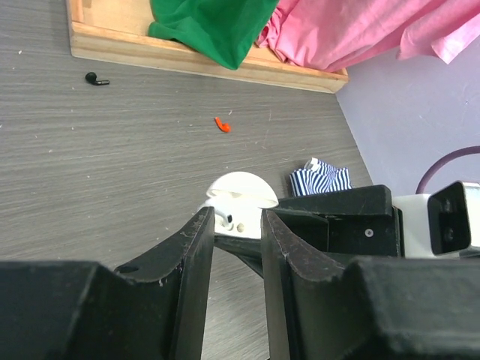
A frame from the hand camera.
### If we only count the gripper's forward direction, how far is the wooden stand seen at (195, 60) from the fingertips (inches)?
15.1 inches

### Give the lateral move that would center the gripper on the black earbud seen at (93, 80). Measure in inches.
left: 8.2 inches

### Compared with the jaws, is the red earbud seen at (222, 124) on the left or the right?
left

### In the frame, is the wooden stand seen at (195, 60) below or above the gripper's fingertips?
above

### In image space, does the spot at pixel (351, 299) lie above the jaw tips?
no

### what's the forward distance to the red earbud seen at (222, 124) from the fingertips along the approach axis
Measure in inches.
12.5 inches

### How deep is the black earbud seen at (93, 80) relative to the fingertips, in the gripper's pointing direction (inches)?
11.5 inches

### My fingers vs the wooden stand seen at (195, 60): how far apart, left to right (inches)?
left: 2.9 inches

